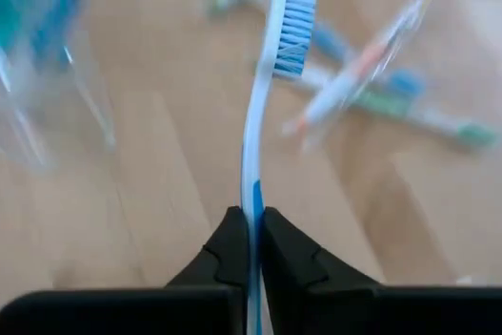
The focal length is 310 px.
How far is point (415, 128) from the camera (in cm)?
23.0
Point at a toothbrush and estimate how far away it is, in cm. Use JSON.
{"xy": [362, 71], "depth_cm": 23.9}
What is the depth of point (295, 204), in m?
0.20
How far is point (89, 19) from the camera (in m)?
0.22
